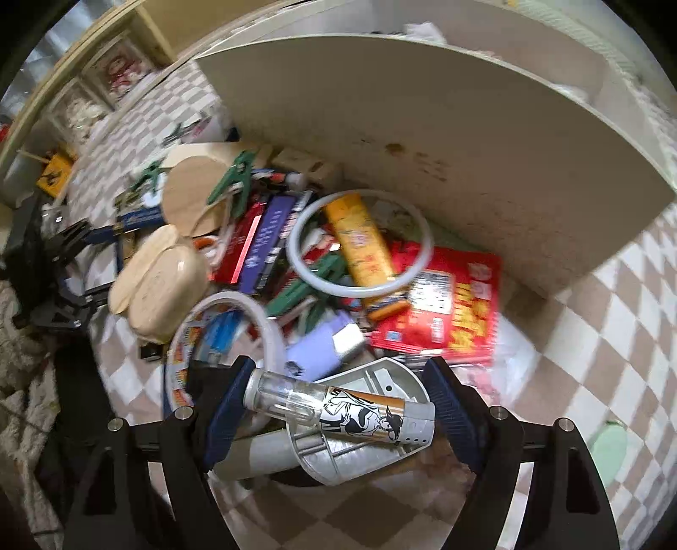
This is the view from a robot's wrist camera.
What's the range from the camera to point 286,158 in cm? Write numbers in words.
Eighteen centimetres
What's the range from the camera to point 236,282 in cm? Write numbers in words.
Seventeen centimetres
What's the range from the camera to point 154,217 in cm? Write numbers in words.
Twenty centimetres
What's the range from the camera to point 289,470 in cm? Write numbers in words.
Eleven centimetres
